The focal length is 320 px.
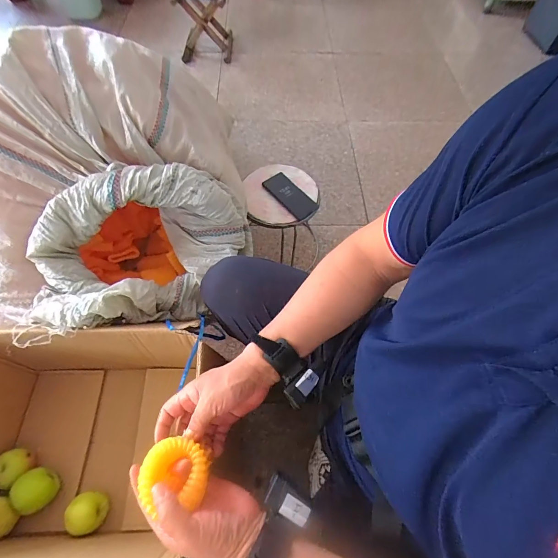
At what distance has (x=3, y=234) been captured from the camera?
0.603 meters

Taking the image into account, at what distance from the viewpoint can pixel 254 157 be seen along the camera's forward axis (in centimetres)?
150.2

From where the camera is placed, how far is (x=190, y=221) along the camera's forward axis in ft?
2.271

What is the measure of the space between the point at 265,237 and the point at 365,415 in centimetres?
87.6

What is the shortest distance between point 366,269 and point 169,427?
328 millimetres

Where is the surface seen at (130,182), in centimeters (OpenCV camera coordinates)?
(-26.9, -17.5, 58.0)

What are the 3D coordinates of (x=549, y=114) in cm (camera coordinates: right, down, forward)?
(16.8, -10.2, 19.9)

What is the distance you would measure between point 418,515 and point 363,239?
0.297 meters

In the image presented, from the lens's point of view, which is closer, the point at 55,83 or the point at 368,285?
the point at 368,285

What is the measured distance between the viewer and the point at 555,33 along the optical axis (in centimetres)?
157.2

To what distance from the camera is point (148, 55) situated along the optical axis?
0.725 m

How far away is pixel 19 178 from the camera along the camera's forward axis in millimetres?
612

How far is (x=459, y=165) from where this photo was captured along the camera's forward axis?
0.879 feet

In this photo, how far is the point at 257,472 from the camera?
798 mm

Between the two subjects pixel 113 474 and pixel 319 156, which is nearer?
pixel 113 474

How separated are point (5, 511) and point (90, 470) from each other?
12.7 centimetres

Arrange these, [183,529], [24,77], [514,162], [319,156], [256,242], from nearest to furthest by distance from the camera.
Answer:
[514,162] → [183,529] → [24,77] → [256,242] → [319,156]

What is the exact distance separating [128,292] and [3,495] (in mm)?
425

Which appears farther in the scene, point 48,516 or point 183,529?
point 48,516

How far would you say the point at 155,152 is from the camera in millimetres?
670

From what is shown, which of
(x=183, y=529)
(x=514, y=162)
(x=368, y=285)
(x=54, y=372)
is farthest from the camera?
(x=54, y=372)

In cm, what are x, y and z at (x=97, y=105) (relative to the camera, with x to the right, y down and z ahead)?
(-36.4, -34.8, 64.1)

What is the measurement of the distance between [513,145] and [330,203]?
3.562 feet
